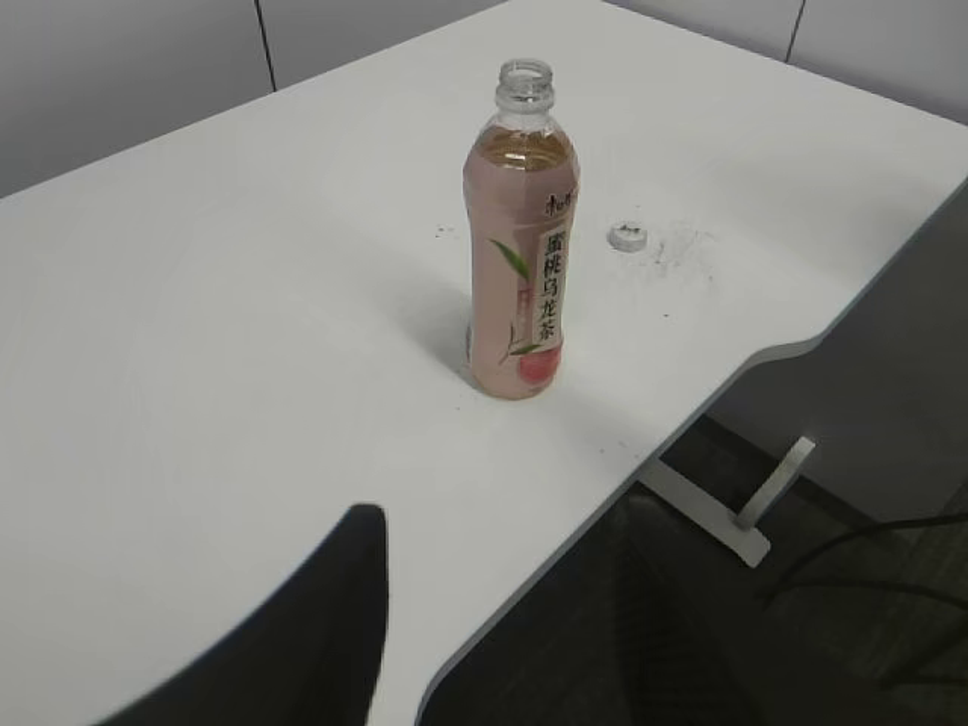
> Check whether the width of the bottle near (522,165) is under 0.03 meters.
Nope
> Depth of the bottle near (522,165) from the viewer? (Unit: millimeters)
375 millimeters
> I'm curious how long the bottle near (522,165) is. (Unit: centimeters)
20.3 centimeters
